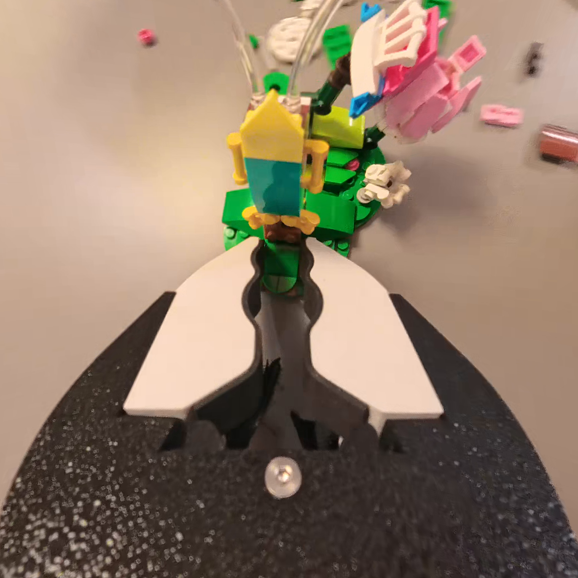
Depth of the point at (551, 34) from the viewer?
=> 16.0cm
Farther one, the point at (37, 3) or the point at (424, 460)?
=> The point at (37, 3)
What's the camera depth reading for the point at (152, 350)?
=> 7.6cm
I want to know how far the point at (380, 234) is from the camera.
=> 15.4cm
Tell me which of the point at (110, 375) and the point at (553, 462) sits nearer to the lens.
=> The point at (110, 375)
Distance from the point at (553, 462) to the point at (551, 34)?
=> 21.5cm
